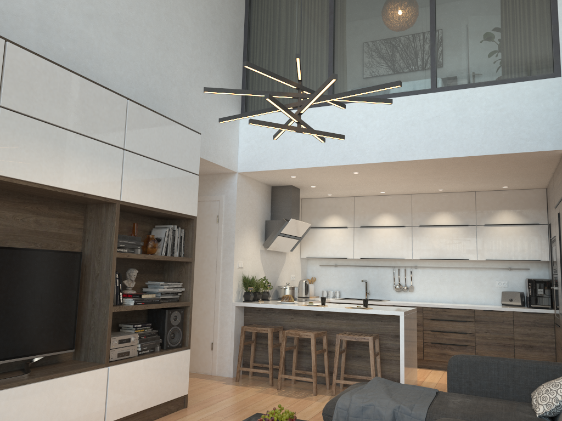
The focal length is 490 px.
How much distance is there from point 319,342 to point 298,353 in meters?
0.28

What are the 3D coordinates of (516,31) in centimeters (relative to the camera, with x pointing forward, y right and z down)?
(484, 234, -178)

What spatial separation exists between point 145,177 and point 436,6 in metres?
3.61

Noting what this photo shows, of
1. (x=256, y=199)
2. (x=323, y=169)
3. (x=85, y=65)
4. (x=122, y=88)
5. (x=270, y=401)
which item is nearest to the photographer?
(x=85, y=65)

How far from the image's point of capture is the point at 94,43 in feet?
12.7

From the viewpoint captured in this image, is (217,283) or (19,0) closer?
(19,0)

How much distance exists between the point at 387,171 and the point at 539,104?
1.68 meters

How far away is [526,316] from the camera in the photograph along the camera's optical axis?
19.8ft

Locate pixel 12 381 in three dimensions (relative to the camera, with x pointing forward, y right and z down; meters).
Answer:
(2.83, -1.56, 0.99)

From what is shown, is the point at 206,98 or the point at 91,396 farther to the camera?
the point at 206,98

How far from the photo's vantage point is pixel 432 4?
520 centimetres

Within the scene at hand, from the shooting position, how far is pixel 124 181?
3.62 metres

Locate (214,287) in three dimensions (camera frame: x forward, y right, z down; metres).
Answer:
(5.82, -0.80, 0.92)

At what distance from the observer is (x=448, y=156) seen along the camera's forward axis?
490cm

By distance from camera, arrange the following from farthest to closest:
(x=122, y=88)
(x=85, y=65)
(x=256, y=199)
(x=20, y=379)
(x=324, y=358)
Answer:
1. (x=256, y=199)
2. (x=324, y=358)
3. (x=122, y=88)
4. (x=85, y=65)
5. (x=20, y=379)

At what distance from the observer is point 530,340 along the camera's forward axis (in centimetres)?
598

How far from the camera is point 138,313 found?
4.20 m

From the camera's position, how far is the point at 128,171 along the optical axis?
3.67m

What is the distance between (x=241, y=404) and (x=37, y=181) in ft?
8.85

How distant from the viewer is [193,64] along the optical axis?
5.11 m

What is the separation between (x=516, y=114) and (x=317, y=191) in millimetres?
3024

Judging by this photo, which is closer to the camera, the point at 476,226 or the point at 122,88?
the point at 122,88

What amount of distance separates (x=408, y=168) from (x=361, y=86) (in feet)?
3.46
